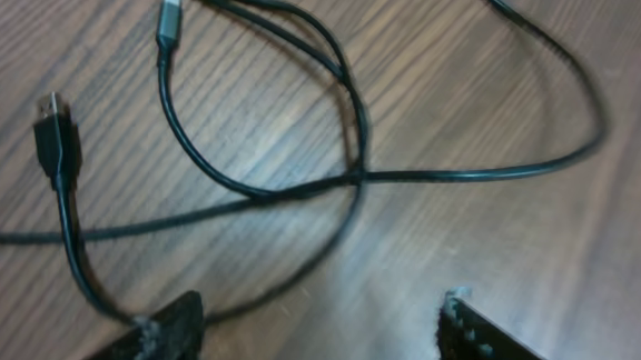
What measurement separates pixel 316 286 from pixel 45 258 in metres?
0.129

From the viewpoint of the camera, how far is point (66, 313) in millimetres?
167

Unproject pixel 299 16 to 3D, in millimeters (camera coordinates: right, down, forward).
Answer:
(-12, -93, 207)

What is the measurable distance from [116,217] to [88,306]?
0.043 metres

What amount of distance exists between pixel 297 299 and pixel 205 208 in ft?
0.212

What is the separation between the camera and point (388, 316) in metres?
0.180

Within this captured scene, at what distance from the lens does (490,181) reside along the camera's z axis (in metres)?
0.199

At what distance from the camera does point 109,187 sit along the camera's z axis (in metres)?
0.180

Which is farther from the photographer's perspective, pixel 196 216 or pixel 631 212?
pixel 631 212

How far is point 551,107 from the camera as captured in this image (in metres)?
0.213

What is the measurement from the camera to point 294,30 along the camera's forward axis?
20.7 centimetres

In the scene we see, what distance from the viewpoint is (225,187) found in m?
0.185

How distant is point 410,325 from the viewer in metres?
0.180

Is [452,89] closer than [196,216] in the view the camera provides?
No

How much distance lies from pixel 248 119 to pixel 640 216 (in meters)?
0.230

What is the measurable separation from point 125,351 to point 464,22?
234 mm

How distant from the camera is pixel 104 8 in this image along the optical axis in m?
0.199

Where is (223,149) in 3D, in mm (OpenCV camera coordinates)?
(-51, -16, 189)

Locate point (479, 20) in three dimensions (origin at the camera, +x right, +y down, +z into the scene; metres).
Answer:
(0.097, -0.098, 0.220)

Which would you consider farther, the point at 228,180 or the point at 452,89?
the point at 452,89

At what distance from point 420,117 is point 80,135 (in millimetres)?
179
